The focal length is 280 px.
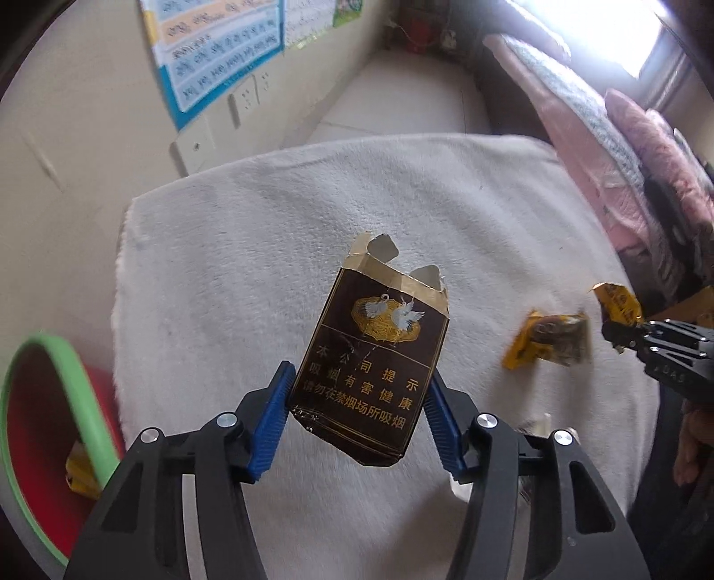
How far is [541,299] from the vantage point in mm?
196

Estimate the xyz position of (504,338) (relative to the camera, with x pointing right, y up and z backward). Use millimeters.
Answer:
(107, -28, -180)

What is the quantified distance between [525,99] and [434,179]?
36.84 inches

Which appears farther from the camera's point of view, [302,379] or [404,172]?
[404,172]

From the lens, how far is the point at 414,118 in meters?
0.997

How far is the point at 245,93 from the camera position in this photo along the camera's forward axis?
0.421m

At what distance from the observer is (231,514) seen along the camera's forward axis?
4.1 cm

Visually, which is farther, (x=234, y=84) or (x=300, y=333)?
(x=234, y=84)

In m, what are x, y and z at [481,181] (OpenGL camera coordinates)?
(0.123, 0.118, -0.235)

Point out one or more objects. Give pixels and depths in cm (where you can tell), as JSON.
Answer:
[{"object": "poster", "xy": [214, 49]}, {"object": "yellow wrapper", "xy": [80, 473]}, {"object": "brown cigarette pack", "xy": [379, 353], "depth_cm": 10.6}, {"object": "white towel", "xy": [250, 250], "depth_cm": 18.2}]

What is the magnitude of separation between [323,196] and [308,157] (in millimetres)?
51

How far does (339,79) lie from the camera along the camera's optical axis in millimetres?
916

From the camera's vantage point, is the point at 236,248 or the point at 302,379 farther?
the point at 236,248

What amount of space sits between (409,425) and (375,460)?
0.019 m

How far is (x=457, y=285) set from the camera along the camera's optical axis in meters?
0.190

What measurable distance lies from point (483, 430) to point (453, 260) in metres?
0.150

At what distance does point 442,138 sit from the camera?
25.1 cm

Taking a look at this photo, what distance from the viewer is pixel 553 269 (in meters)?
0.209
